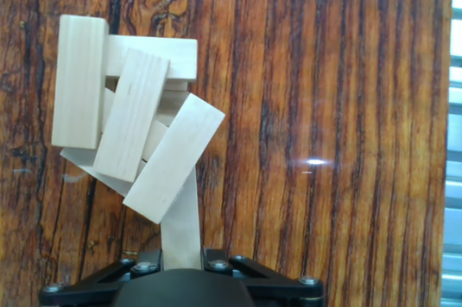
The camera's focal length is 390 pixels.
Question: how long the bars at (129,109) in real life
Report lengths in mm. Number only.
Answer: 75

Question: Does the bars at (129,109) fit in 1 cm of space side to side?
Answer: No.

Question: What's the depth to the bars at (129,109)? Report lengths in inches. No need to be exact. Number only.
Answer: 9

